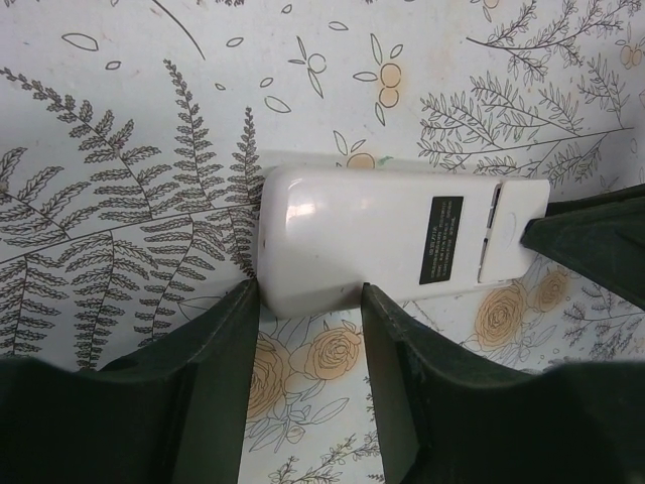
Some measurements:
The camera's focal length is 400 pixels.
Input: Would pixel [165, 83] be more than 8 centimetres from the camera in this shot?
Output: Yes.
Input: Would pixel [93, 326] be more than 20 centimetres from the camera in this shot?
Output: No.
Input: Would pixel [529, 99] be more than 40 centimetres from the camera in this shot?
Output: No.
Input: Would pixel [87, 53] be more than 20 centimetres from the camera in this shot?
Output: No.
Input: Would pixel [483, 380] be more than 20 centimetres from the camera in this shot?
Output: No.
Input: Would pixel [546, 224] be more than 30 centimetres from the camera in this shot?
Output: No.
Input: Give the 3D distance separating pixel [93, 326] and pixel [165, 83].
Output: About 8.2 centimetres.
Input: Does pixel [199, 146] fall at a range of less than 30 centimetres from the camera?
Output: Yes.
